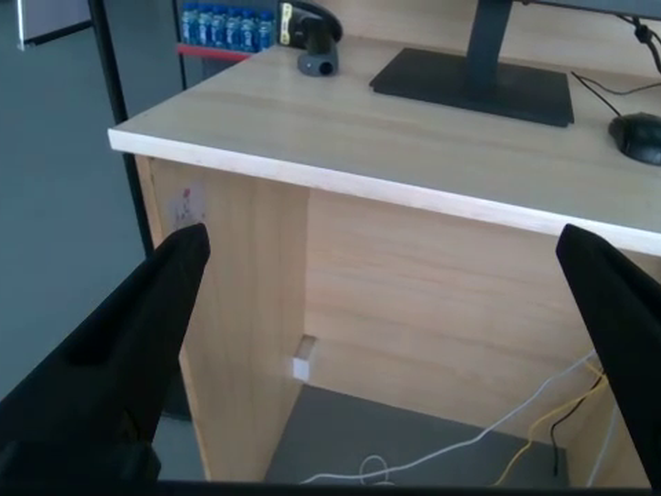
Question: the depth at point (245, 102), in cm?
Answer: ~45.3cm.

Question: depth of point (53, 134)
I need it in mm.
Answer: ~2316mm.

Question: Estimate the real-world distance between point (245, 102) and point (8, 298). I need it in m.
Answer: ~1.555m.

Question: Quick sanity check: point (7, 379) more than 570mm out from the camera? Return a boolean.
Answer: True

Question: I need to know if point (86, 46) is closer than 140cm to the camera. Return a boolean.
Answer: False

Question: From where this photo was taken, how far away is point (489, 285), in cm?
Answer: ~92.2cm.

